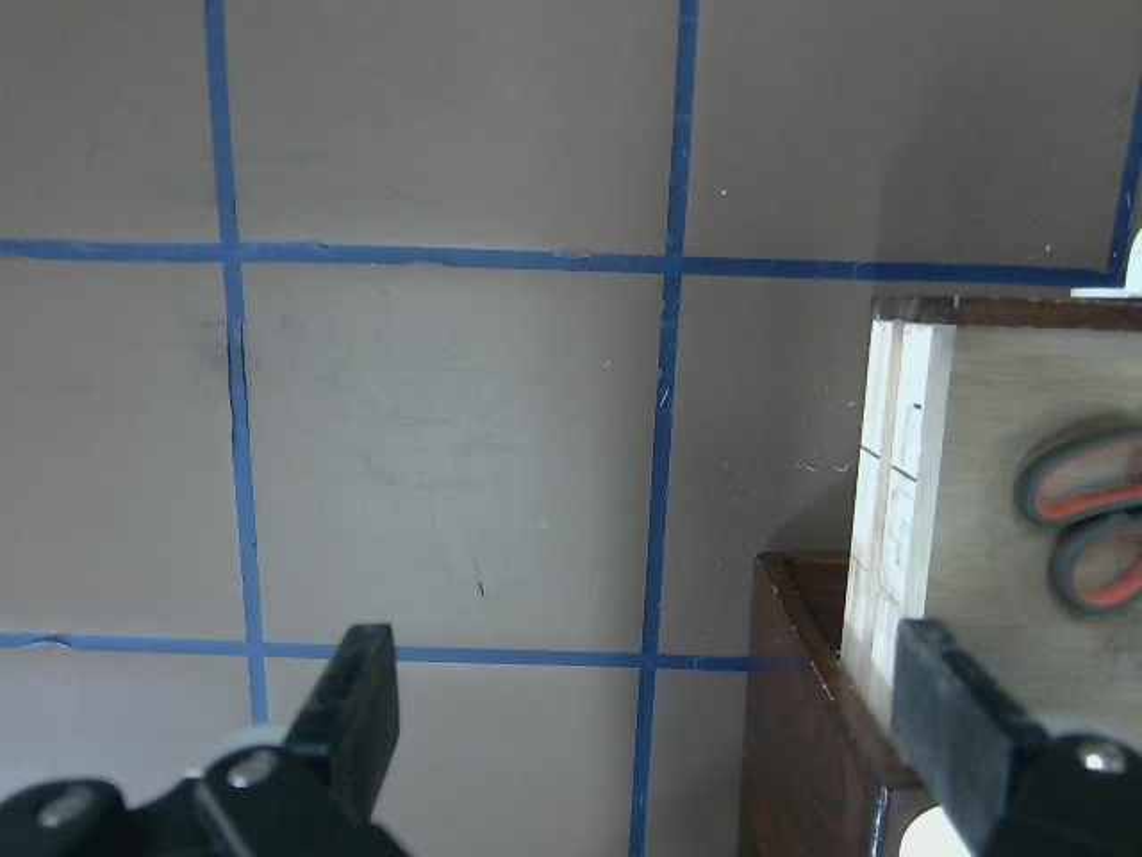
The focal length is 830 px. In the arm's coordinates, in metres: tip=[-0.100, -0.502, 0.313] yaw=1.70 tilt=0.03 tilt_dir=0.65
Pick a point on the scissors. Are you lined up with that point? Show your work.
Scissors: pixel (1076, 490)
Spot straight below the gripper: (610, 367)
Gap right in the image ≈ 0.189 m
Gap up in the image ≈ -0.034 m
Image right, in the arm's axes = (cos(yaw), sin(yaw)) = (cos(1.70), sin(1.70)) = (-0.129, 0.992)
Image up, in the arm's axes = (-sin(yaw), cos(yaw)) = (-0.992, -0.129)
Move = gap right × image right + gap up × image up = 0.189 × (-0.129, 0.992) + (-0.034) × (-0.992, -0.129) = (0.009, 0.192) m
Goal = tip + move = (-0.100, -0.502) + (0.009, 0.192) = (-0.091, -0.310) m
Length of the move = √(0.009² + 0.192²) = 0.192 m
Lined up (within 0.02 m)? 0.192 ≥ 0.02, so no
